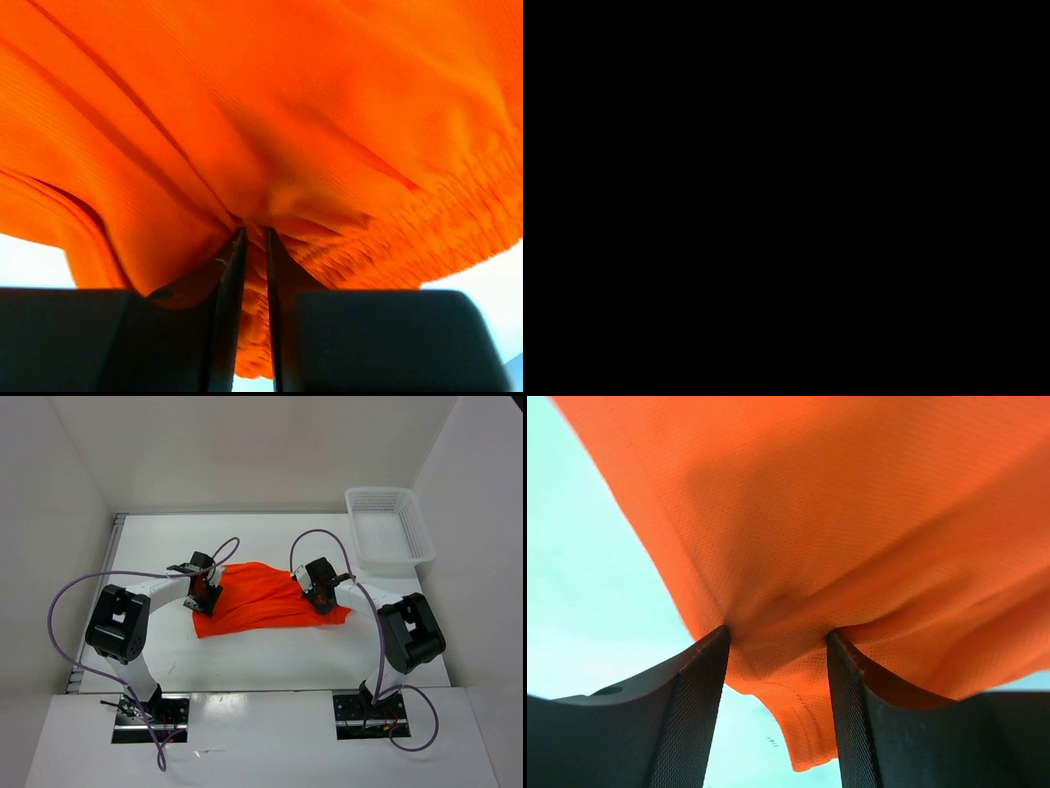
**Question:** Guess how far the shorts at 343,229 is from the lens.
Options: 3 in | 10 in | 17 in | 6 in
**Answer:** 6 in

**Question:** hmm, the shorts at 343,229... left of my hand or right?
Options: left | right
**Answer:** right

